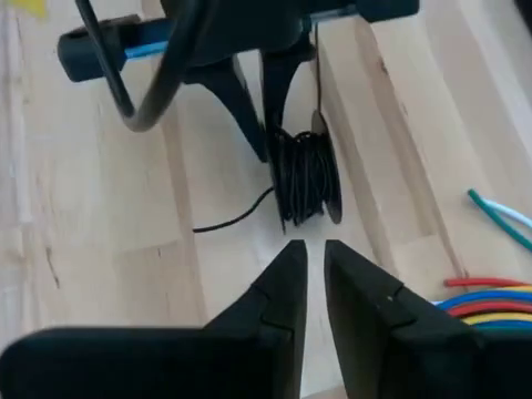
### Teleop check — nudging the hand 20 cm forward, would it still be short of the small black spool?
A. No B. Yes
A

